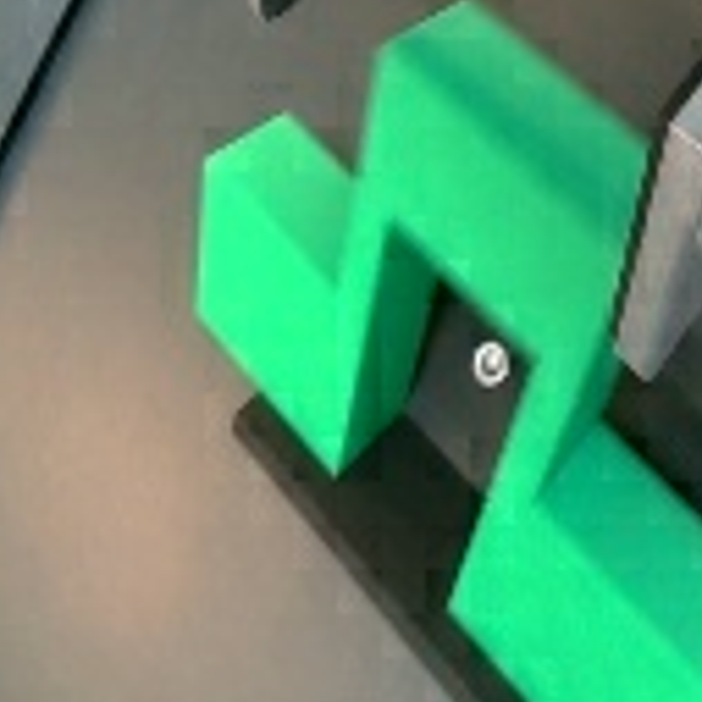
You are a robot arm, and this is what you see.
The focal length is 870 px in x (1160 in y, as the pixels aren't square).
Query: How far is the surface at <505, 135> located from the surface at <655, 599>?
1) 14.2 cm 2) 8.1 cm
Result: 2)
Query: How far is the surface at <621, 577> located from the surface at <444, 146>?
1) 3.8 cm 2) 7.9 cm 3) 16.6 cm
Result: 2)
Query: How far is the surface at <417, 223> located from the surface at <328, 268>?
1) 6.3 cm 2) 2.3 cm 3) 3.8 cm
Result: 3)
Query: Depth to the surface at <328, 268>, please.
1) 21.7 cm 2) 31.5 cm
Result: 1)
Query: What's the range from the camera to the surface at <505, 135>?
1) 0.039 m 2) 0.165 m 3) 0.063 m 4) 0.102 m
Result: 2)
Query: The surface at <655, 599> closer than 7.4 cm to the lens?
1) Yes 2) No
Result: 2)
